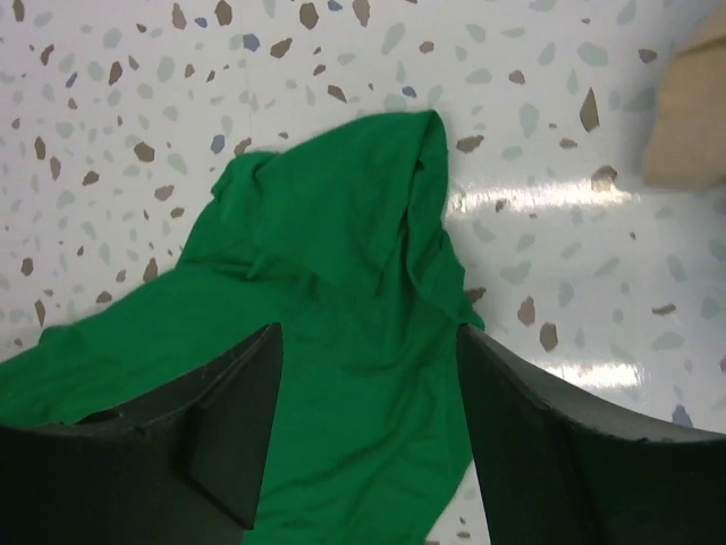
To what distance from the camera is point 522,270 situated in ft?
1.027

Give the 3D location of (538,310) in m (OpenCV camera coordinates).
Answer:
(0.117, 0.022, 0.314)

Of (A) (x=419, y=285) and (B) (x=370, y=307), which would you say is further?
(B) (x=370, y=307)

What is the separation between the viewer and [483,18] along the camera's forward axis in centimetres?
29.8

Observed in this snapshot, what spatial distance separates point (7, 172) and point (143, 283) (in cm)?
17.6

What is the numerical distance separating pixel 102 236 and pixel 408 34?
0.311 m

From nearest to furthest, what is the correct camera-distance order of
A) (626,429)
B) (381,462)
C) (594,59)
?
1. (626,429)
2. (594,59)
3. (381,462)

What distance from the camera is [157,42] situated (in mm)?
359

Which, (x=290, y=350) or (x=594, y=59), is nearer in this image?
(x=594, y=59)

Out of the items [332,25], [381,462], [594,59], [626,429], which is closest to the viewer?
[626,429]

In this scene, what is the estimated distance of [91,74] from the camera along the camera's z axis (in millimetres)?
378

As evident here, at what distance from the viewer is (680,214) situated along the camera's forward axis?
285mm

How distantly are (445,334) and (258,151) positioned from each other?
201 mm

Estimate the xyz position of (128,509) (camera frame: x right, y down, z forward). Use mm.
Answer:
(-33, 31, 59)

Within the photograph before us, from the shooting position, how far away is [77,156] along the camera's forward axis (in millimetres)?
392

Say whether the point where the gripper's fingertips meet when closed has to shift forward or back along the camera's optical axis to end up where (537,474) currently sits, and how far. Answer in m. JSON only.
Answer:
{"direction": "back", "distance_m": 0.073}

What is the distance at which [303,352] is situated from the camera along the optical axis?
1.174 ft

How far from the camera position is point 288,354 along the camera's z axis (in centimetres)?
36.1

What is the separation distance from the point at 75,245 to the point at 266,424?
0.379 meters

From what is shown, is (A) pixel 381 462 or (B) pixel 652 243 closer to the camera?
(B) pixel 652 243

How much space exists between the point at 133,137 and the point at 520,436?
15.78 inches

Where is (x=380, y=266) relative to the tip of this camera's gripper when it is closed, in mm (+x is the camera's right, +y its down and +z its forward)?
(8, -27, 171)

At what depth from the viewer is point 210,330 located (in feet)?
1.230

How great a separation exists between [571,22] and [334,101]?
16.7 centimetres

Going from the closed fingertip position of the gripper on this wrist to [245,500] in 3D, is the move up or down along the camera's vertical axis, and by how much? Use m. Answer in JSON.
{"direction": "down", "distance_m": 0.034}

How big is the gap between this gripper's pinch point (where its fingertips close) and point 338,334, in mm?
202

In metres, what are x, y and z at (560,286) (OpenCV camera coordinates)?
(0.131, 0.005, 0.308)
